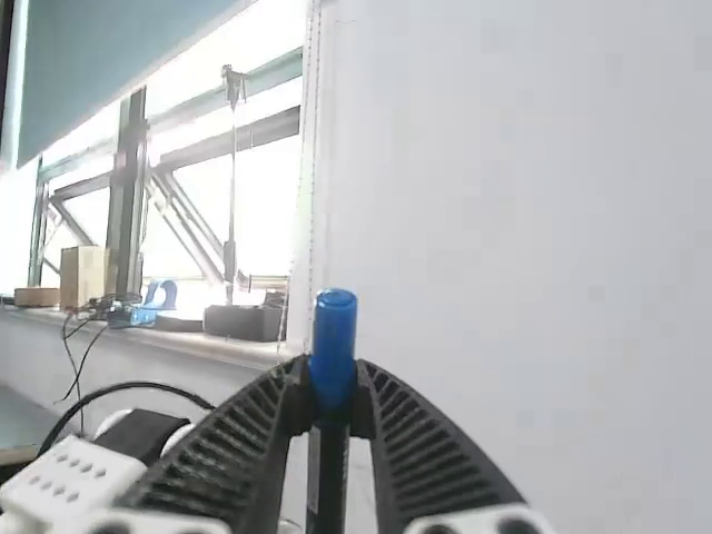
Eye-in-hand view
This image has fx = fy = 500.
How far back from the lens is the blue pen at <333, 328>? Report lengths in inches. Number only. 4.6
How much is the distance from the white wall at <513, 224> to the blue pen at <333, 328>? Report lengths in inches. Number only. 16.1
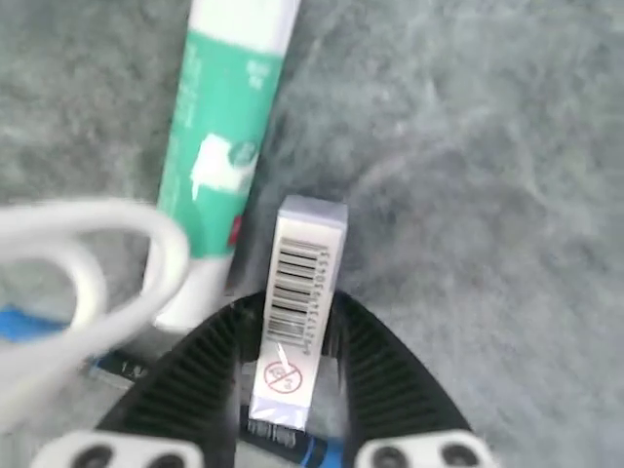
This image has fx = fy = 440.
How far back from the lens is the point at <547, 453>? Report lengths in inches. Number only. 5.6
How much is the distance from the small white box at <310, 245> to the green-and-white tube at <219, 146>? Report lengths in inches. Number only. 1.2
